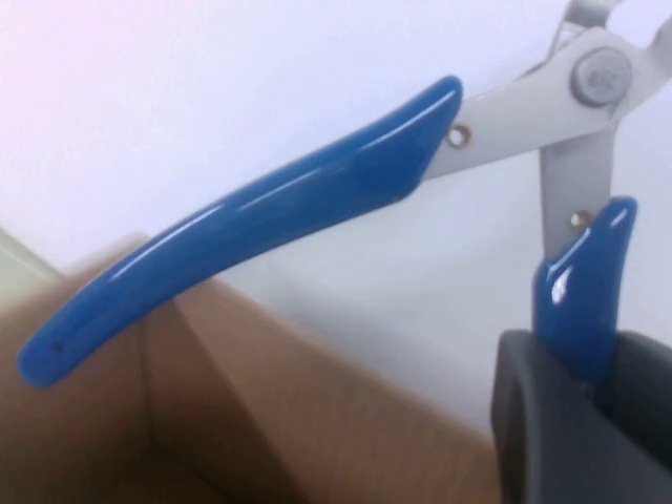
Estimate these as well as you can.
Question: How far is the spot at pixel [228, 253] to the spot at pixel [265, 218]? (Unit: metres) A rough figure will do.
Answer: 0.01 metres.

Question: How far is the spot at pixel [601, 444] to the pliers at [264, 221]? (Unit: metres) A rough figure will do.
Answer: 0.07 metres.

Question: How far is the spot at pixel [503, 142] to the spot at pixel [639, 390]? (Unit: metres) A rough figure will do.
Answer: 0.05 metres.

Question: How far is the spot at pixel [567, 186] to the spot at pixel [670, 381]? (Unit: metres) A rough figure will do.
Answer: 0.04 metres.

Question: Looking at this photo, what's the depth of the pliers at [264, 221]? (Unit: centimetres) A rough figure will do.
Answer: 12 centimetres.

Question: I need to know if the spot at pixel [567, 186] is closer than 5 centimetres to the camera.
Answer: Nope.

